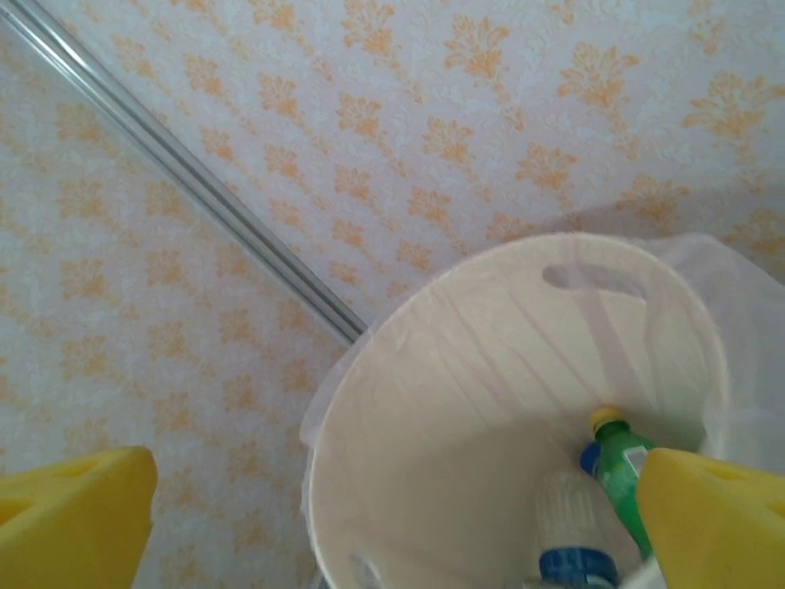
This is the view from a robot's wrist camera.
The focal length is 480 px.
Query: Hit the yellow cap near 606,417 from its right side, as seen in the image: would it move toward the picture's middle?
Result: yes
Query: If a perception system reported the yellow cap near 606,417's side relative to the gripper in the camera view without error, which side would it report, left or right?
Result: right
